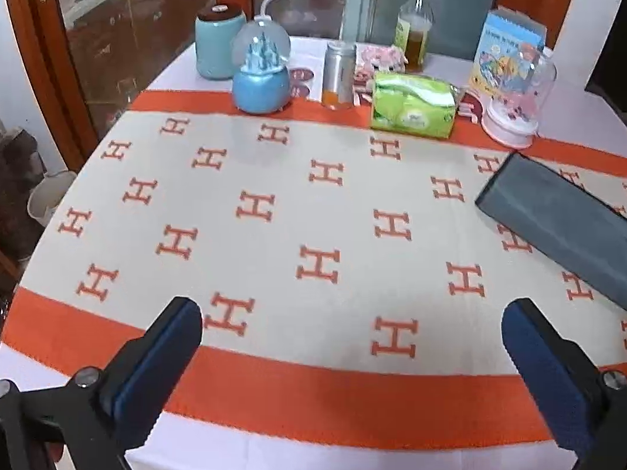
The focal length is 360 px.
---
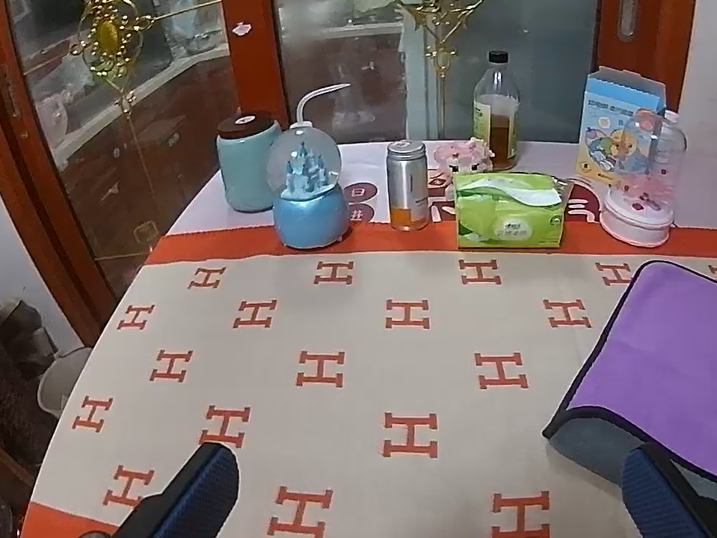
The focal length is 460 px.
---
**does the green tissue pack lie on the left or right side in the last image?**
Right.

